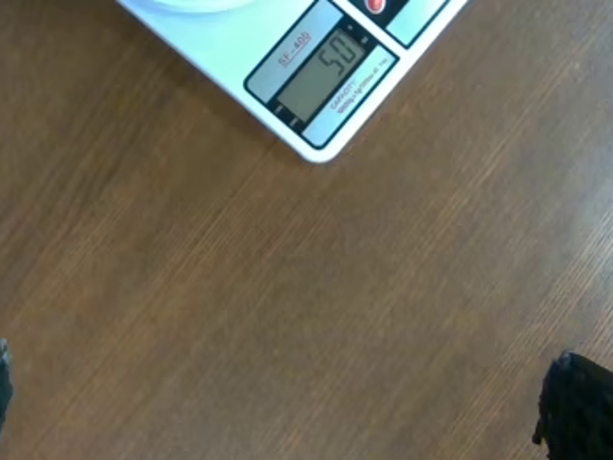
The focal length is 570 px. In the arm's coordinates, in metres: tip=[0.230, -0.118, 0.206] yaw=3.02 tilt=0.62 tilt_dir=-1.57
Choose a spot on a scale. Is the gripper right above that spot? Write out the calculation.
Scale: at (305, 18)
Going straight down, the gripper lands at: (316, 304)
Offset right in the image ≈ -0.006 m
Offset up in the image ≈ 0.152 m
Image right, in the arm's axes = (cos(yaw), sin(yaw)) = (cos(3.02), sin(3.02)) = (-0.993, 0.121)
Image up, in the arm's axes = (-sin(yaw), cos(yaw)) = (-0.121, -0.993)
Move = offset right × image right + offset up × image up = -0.006 × (-0.993, 0.121) + 0.152 × (-0.121, -0.993) = (-0.012, -0.152) m
New position = tip + move = (0.230, -0.118) + (-0.012, -0.152) = (0.218, -0.270) m
Distance to move = √((-0.012)² + (-0.152)²) = 0.152 m
Lined up (within 0.02 m)? 0.152 ≥ 0.02, so no
